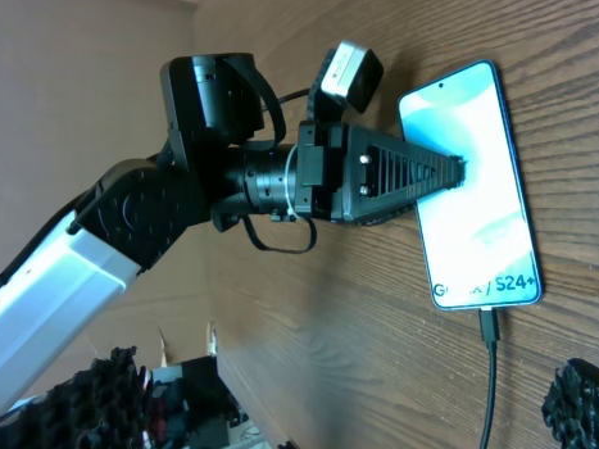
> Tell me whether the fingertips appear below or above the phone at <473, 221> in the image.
In the image, the fingertips are below the phone at <473, 221>.
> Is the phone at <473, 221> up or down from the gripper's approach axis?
Go down.
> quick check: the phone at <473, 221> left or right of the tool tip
Hmm, right.
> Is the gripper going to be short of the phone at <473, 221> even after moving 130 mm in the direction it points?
Yes.
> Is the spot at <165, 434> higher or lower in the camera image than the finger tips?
The spot at <165, 434> is lower in the camera image.
